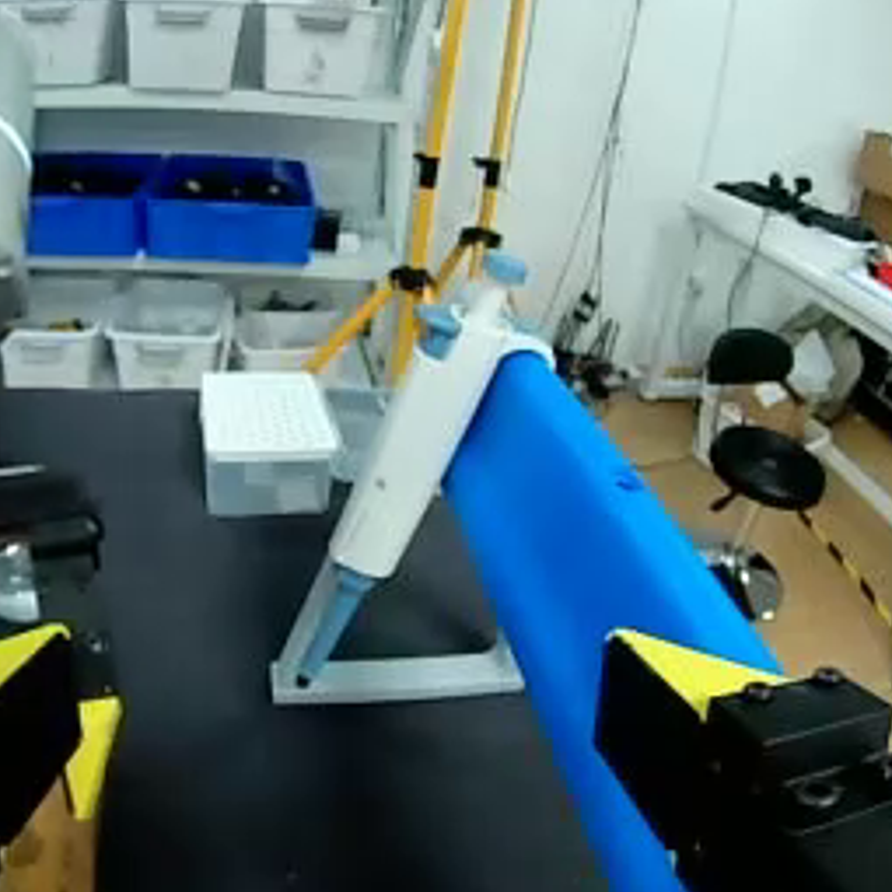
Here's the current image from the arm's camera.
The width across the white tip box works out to 4.3 inches.
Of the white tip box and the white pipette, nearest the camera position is the white pipette.
